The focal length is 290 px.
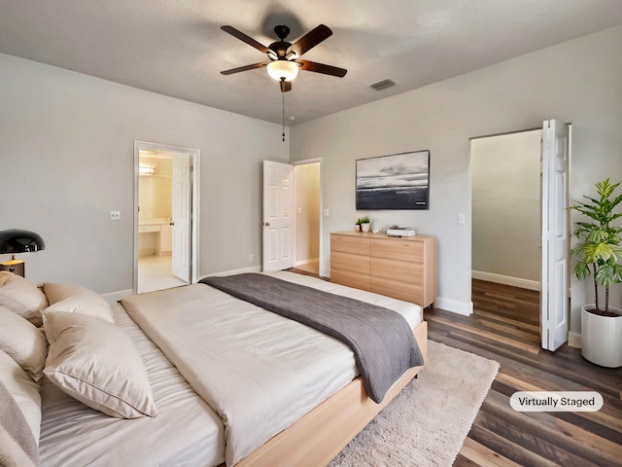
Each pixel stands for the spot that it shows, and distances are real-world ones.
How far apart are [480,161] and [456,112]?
1.90m

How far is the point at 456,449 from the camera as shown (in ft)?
4.98

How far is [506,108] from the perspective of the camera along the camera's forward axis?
3098mm

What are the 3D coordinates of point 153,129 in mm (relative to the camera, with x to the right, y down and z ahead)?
(-2210, -1448, 4031)

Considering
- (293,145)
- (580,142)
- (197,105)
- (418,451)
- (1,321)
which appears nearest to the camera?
(1,321)

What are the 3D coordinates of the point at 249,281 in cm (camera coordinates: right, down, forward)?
(-56, 43, 259)

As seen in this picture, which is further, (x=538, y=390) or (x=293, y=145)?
(x=293, y=145)

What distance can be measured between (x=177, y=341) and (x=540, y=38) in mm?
3843

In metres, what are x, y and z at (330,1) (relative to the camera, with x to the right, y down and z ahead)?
(0.15, -1.78, 2.21)

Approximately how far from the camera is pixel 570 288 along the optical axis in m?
2.76

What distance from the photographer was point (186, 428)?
3.13 ft

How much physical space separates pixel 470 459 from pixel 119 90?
16.4 ft

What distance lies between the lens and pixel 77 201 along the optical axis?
11.5 feet

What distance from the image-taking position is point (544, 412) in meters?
1.82

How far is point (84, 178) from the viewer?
11.6 feet

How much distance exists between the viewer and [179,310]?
1942 millimetres

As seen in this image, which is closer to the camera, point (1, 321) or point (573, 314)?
point (1, 321)

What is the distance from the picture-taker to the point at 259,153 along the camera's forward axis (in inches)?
206

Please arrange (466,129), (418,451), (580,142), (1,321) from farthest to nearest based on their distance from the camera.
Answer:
1. (466,129)
2. (580,142)
3. (418,451)
4. (1,321)

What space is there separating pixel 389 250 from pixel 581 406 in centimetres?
208

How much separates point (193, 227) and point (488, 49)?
429cm

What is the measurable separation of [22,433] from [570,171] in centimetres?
389

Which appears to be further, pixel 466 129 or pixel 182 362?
pixel 466 129
